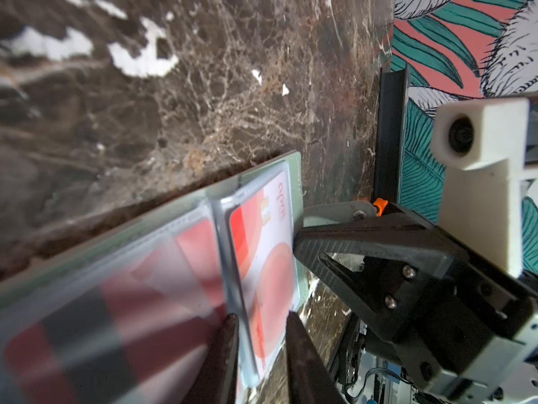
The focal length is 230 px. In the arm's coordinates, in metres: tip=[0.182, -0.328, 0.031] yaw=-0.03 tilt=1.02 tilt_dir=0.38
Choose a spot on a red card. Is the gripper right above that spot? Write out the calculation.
Red card: pixel (101, 315)
Where the gripper would land: (242, 319)
Error right in the image ~ -0.051 m
Error up in the image ~ 0.028 m
Image right, in the arm's axes = (cos(yaw), sin(yaw)) = (cos(-0.03), sin(-0.03)) = (1.000, -0.030)
Image up, in the arm's axes = (-sin(yaw), cos(yaw)) = (0.030, 1.000)
Move = error right * image right + error up * image up = -0.051 * (1.000, -0.030) + 0.028 * (0.030, 1.000) = (-0.050, 0.030) m
Goal = tip + move = (0.182, -0.328) + (-0.050, 0.030) = (0.132, -0.298) m
Length of the move = sqrt((-0.050)**2 + 0.030**2) = 0.058 m
Lined up (within 0.02 m)? 0.058 >= 0.02, so no
